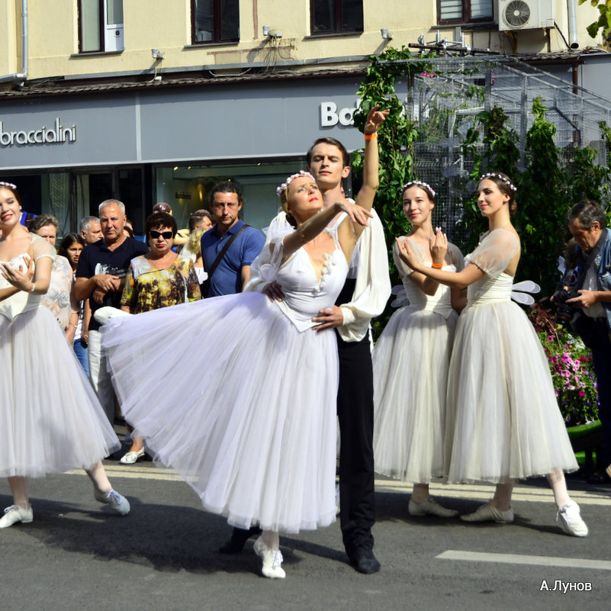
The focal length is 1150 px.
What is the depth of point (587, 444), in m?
8.508
